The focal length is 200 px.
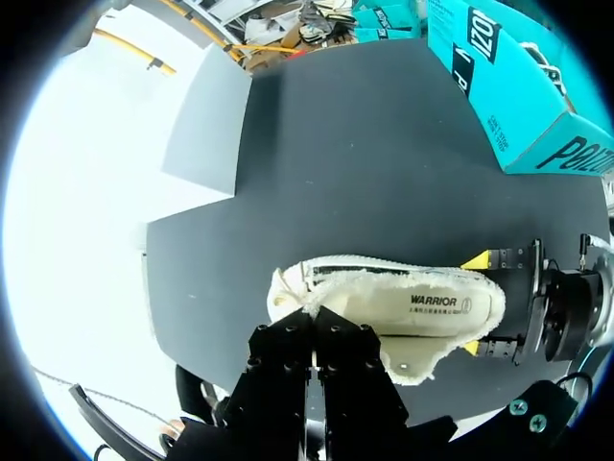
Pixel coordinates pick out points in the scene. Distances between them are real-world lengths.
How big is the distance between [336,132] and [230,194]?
18.7 centimetres

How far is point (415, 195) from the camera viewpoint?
214mm

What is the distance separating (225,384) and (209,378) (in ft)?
0.19

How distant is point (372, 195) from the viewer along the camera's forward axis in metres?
0.23

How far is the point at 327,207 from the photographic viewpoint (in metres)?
0.25

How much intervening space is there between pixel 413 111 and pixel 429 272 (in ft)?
0.70

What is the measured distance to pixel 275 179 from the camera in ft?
0.94

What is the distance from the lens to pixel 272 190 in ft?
0.94

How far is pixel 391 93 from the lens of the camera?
229 mm

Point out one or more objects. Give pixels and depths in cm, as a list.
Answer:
- shoe (403, 307): 17.4 cm

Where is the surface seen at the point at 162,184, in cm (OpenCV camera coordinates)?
(-20.3, -6.9, 21.3)

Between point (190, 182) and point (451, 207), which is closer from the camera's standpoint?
point (451, 207)

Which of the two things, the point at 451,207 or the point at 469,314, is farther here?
the point at 451,207

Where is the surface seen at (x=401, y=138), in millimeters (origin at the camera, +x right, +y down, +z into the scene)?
(115, -126, 222)

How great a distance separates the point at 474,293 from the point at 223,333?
1.239ft

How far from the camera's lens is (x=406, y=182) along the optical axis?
21.9 cm

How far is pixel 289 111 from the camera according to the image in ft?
0.96

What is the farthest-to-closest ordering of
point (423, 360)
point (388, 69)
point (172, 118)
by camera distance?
point (388, 69) > point (172, 118) > point (423, 360)
